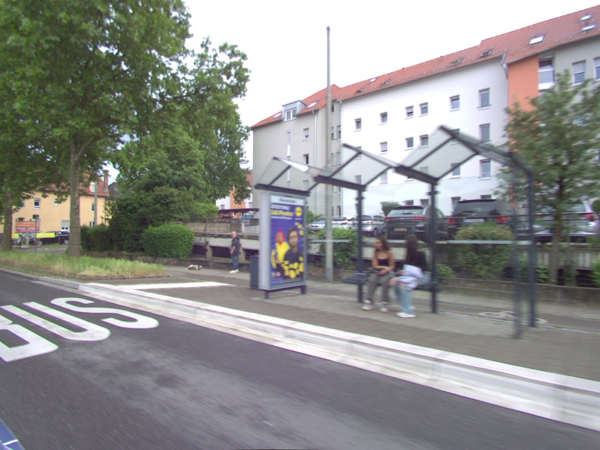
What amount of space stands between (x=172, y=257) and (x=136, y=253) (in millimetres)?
4875

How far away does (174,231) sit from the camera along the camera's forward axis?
61.5 ft

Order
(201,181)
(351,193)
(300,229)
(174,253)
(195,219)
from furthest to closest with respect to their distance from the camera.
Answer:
1. (351,193)
2. (201,181)
3. (195,219)
4. (174,253)
5. (300,229)

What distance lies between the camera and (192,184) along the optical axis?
1027 inches

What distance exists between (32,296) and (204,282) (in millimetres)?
4250

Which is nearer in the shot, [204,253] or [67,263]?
[67,263]

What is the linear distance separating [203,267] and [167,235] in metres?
3.45

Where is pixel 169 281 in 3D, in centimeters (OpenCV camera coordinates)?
(-396, 165, 1111)

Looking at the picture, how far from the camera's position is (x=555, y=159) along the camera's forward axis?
9676mm

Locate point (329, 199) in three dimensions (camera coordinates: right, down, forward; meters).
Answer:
(0.95, -0.82, 12.45)

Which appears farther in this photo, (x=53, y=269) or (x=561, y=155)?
(x=53, y=269)

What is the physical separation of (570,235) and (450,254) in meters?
3.03

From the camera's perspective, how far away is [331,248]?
1240 cm

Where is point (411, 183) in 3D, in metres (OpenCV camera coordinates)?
(9.57, -3.43, 32.81)

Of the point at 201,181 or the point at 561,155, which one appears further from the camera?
the point at 201,181

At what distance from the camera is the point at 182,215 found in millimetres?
22125

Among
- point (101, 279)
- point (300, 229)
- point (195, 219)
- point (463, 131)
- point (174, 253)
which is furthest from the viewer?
point (195, 219)

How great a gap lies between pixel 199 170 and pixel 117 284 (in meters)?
17.7

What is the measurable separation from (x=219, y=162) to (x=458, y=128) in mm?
36354

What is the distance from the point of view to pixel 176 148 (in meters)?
26.5

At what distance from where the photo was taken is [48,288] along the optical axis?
9591 mm

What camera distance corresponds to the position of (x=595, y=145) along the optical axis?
895 centimetres

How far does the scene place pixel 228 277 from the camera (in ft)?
45.0
